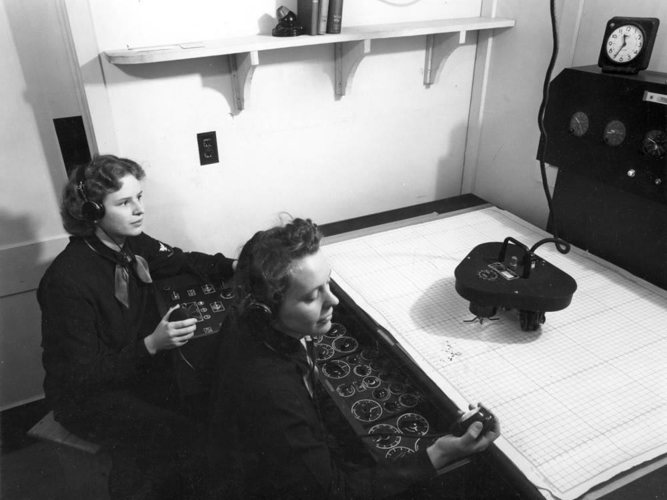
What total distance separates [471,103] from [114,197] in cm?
142

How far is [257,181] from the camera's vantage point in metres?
1.89

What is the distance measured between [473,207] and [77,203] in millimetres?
1329

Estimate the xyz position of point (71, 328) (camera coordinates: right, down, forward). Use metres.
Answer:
(-0.63, 0.19, 1.30)

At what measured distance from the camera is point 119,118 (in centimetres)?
159

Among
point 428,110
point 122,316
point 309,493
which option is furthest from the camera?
point 428,110

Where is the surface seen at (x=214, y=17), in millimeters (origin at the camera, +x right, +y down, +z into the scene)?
(-354, -693, 1609)

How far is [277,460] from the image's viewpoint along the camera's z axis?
93cm

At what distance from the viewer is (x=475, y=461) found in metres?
1.08

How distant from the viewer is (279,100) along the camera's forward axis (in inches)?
71.2

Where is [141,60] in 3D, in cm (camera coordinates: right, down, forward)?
(-50, -49, 140)

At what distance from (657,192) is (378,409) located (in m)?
0.89

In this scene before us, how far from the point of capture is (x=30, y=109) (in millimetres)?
1641

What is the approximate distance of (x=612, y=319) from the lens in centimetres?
136

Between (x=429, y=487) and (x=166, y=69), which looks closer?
(x=429, y=487)

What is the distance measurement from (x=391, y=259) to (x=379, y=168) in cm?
58

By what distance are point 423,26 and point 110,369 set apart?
141 cm

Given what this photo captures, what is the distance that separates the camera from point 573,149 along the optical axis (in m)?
1.57

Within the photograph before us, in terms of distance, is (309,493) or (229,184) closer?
(309,493)

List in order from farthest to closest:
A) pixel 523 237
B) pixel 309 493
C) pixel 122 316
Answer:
1. pixel 523 237
2. pixel 122 316
3. pixel 309 493

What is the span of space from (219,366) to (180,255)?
0.65 metres

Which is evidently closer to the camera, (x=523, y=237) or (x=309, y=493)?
(x=309, y=493)

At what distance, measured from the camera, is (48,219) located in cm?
178
